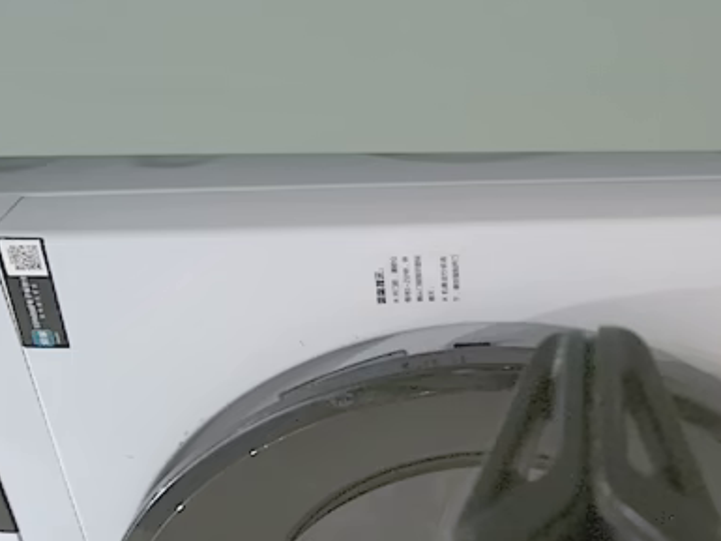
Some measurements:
Operator: How far away from the viewer does the spot at (705, 212) sit? (Unit: centimeters) Round it.
Robot: 50
Operator: Camera-to-machine at (512, 285) range? (Unit: centimeters) Round it.
Robot: 53
Operator: Estimate the distance from the camera to the spot at (538, 23). (Unit: centimeters) Round it.
Robot: 48
Operator: How far is the spot at (643, 304) from where the picture was taken? (Unit: centimeters) Round it.
Robot: 53
